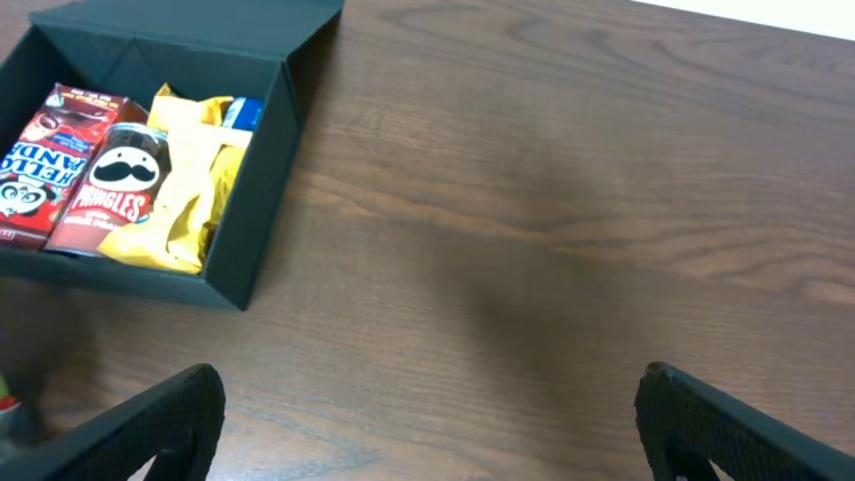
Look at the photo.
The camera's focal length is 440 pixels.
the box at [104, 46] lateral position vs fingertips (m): left by 0.26
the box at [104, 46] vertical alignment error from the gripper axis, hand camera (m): up by 0.07
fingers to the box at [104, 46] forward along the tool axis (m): 0.30
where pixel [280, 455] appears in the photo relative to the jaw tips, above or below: below
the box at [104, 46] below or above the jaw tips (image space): above
